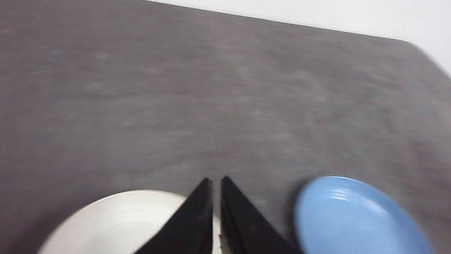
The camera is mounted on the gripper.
(1) For alignment with the blue plate located at column 365, row 238, what lateral step should the arm take?
Solution: 19.7cm to the right
(2) Give the horizontal offset in the image from the fingertips to the white plate located at column 114, row 247.
Solution: 10.6cm to the left
(3) For alignment with the white plate located at column 114, row 247, how much vertical motion in the tool frame does the gripper need?
Solution: 20.3cm down
(4) In the gripper frame, how far must I translate up or down so I'm aligned with the blue plate located at column 365, row 238?
Solution: 27.5cm down
